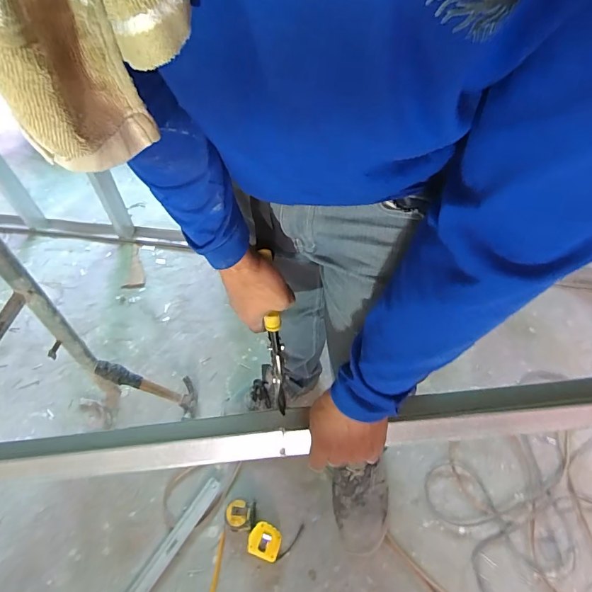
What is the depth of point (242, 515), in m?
0.913
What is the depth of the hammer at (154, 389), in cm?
107.1
